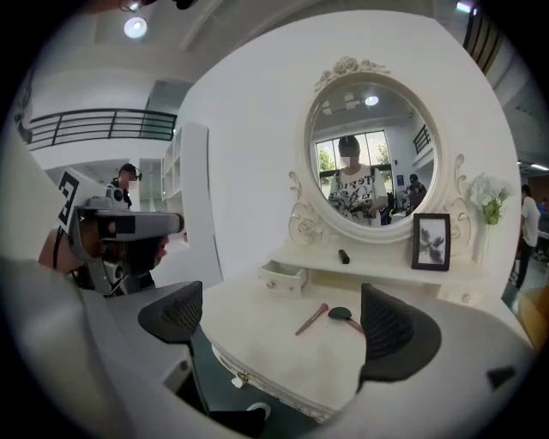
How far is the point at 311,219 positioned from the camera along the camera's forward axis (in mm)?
501

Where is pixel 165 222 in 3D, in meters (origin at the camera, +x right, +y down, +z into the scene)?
(-0.126, 0.002, 0.121)

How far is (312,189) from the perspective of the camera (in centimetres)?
47.0

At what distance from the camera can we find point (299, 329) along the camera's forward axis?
248 mm

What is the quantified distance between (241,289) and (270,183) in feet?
1.709

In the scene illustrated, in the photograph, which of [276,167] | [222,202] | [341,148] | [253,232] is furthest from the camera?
[222,202]

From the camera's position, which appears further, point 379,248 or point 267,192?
point 267,192

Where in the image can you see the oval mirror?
[371, 154]

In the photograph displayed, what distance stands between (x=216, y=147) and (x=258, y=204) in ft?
2.385

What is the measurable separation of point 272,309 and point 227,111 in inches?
52.22

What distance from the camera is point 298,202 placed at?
52.4cm

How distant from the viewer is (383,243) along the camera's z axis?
13.73 inches

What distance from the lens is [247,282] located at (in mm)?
465

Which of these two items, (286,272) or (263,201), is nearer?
(286,272)

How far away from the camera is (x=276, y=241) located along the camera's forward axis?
2.310ft

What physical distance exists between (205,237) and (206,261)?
0.228 meters

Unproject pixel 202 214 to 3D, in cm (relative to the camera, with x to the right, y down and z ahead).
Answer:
(-67.5, -5.1, 108.9)

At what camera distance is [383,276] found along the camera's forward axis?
0.271 metres
